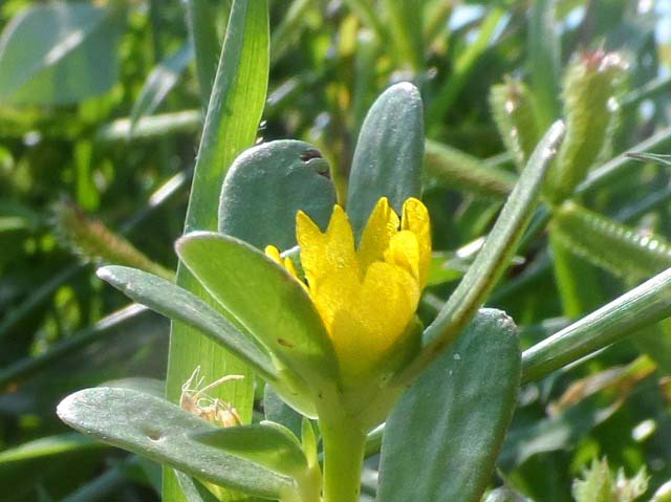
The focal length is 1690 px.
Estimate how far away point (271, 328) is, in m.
0.113
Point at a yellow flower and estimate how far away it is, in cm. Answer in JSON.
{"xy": [364, 280], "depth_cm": 11.5}
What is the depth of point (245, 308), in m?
0.112
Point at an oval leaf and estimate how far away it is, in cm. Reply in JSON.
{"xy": [188, 313], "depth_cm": 11.3}
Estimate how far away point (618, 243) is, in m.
0.166
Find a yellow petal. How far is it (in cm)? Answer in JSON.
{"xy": [374, 318], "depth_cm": 11.5}
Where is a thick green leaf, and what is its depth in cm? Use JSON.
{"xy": [491, 256], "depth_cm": 11.1}
